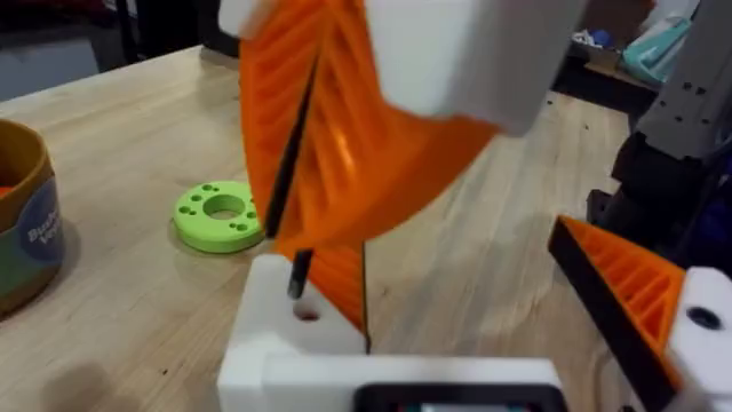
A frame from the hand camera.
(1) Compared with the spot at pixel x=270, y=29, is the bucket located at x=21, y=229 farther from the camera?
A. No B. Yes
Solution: B
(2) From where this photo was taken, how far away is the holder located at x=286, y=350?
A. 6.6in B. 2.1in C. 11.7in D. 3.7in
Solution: D
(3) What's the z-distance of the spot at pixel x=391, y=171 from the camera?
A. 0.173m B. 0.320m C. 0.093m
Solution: C
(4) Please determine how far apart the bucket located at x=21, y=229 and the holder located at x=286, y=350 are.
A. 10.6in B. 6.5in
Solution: A
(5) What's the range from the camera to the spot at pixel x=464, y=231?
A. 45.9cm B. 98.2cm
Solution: A
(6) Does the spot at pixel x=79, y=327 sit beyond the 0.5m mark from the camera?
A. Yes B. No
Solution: B
